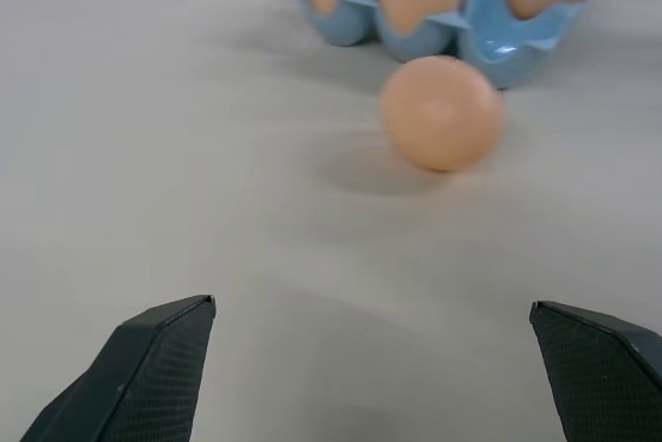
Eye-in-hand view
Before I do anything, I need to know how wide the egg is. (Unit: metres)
0.05 m

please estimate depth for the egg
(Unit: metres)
Roughly 0.17 m from the viewpoint.

